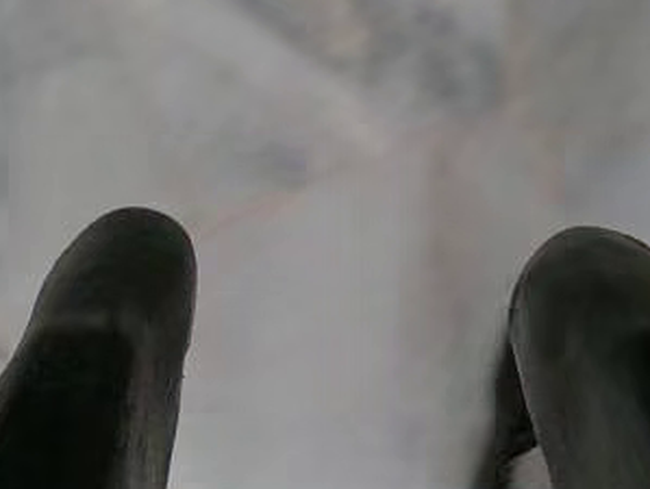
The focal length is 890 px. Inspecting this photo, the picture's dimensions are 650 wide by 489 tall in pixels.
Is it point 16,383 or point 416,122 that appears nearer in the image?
point 16,383

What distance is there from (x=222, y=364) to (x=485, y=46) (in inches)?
12.14

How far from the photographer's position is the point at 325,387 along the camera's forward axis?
661 millimetres

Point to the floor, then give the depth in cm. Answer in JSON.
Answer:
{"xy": [309, 3], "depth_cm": 66.1}

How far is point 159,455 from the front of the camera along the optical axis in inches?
3.45

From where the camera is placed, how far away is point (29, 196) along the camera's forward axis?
2.207 feet

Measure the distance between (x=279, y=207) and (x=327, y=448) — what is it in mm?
184

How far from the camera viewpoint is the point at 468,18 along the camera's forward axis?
65.7cm

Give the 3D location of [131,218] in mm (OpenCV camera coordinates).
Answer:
(-23, -3, 103)

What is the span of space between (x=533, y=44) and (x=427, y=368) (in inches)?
9.95

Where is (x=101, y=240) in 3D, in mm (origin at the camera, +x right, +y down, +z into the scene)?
(-25, 0, 97)

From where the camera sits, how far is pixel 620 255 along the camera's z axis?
95 millimetres

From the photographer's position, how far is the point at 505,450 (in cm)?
65.1

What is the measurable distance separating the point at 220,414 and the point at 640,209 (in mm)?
347

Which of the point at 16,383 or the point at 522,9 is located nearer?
the point at 16,383

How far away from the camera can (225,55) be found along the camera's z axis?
26.14 inches

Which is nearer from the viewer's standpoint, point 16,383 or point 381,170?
point 16,383

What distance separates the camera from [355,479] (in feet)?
2.163
